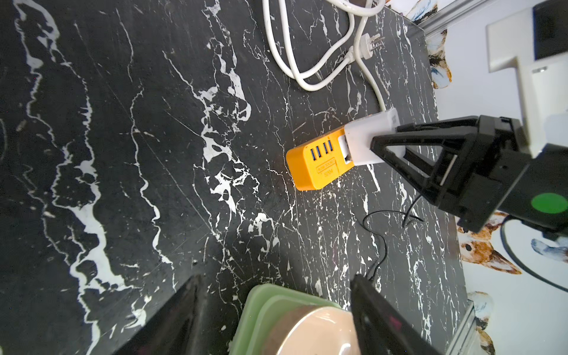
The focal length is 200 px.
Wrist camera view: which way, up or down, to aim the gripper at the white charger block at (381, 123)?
up

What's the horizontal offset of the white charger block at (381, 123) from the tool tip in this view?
right by 10.8 cm

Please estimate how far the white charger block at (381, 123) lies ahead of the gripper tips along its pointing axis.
approximately 14.4 cm

